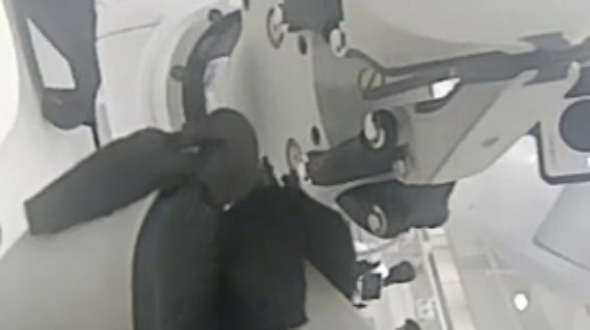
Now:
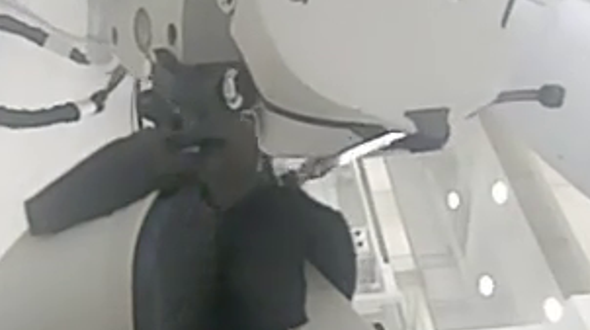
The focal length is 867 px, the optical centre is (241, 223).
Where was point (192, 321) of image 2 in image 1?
moved
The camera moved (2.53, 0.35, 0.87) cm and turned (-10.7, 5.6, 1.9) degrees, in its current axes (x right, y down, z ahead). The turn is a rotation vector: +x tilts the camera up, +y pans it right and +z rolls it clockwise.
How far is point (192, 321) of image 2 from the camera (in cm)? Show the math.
Same point in image 1: it moved, so can't triangulate
Depth ≈ 13.4 cm
